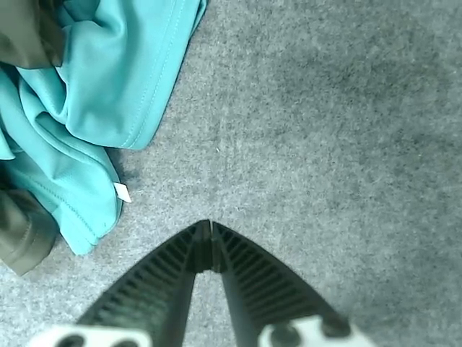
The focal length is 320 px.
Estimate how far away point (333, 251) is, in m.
0.236
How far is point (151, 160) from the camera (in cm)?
23.0
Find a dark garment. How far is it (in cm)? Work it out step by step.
Location: (21, 238)
Opposite edges: (29, 191), (29, 270)
Apparent span = 270 - 191 = 79 px
Physical span ~ 5.8 cm
Depth = focal length * physical span / apparent span = 320 * 5.8 / 79 = 23.5 cm
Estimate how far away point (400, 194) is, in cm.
22.6
